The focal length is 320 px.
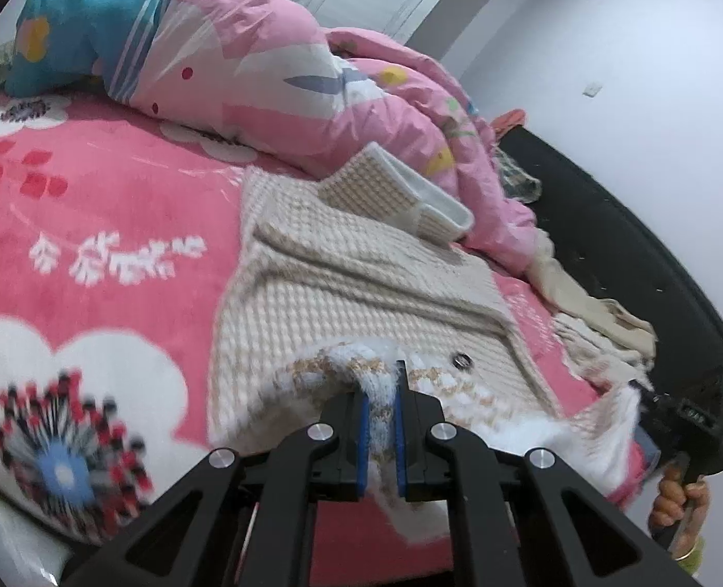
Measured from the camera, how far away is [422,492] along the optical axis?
0.216ft

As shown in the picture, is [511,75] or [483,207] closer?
[483,207]

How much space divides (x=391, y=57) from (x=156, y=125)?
0.509m

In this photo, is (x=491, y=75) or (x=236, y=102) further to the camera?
(x=491, y=75)

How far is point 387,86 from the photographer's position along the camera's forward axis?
0.551m

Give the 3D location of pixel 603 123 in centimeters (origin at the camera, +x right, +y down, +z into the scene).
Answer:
(107.9, -78.3, 97.9)

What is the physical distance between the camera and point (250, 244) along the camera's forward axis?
0.964 feet

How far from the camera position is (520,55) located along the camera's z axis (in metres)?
1.658

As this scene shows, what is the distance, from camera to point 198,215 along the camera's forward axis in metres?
0.319

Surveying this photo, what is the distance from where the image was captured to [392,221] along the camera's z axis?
19.57 inches

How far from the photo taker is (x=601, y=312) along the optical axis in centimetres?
69.7

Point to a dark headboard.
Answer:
(638,233)

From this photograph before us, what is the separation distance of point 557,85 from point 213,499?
2.085 metres

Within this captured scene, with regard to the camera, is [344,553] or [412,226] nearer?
[344,553]

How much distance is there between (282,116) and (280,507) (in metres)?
0.507

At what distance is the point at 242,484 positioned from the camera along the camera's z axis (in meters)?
0.066

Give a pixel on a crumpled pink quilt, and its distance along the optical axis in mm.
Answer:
(286, 83), 399 mm

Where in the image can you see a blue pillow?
[69,26]

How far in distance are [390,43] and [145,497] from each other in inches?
33.32

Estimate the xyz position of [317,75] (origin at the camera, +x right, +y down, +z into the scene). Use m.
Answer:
(-0.073, -0.334, 0.406)
